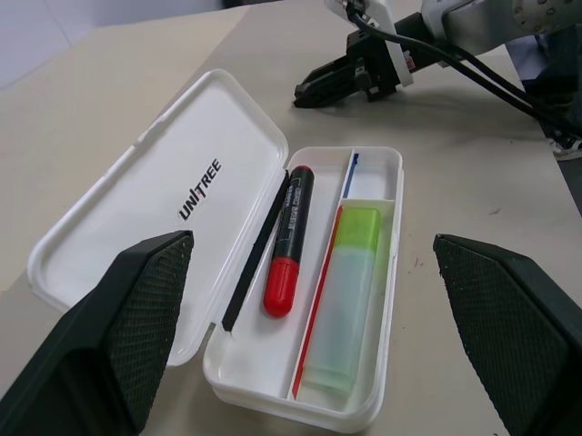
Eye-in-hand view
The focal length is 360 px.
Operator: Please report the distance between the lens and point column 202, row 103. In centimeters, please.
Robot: About 23.3 centimetres
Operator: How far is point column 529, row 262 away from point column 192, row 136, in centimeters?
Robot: About 19.2 centimetres
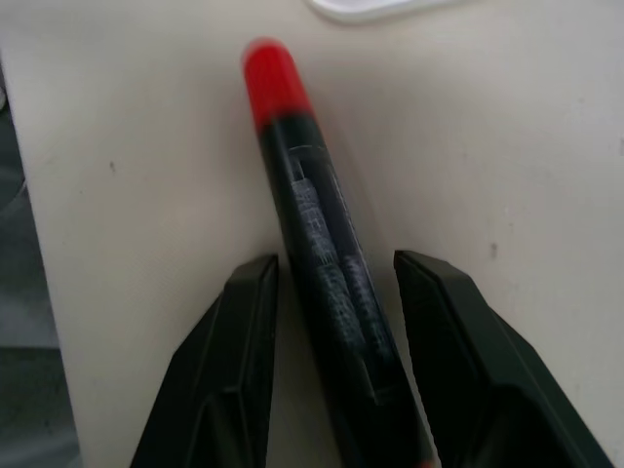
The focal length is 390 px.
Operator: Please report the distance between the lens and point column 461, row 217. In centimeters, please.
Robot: About 10.4 centimetres
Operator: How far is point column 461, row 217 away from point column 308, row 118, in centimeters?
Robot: About 4.9 centimetres
